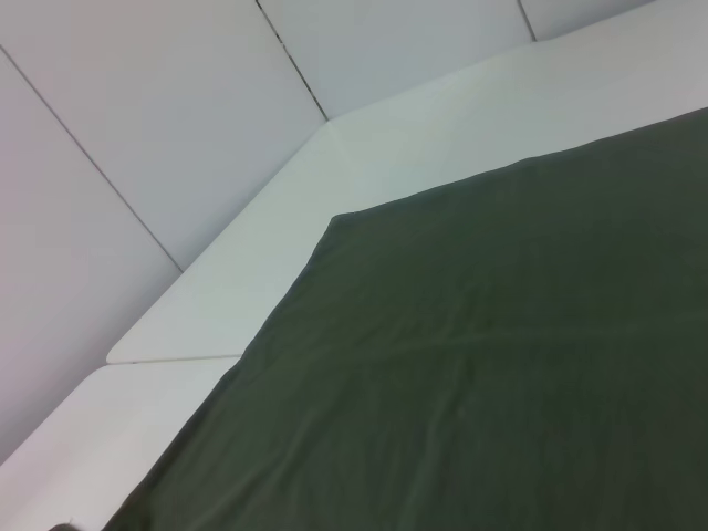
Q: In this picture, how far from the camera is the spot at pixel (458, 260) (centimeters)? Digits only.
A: 57
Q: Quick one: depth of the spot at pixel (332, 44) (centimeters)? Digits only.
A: 105
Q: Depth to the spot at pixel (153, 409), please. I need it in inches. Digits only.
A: 26
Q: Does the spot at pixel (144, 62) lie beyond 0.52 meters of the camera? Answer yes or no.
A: yes
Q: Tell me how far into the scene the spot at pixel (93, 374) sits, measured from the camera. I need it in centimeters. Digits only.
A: 81
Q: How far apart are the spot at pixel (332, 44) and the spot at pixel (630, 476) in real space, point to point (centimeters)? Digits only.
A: 88
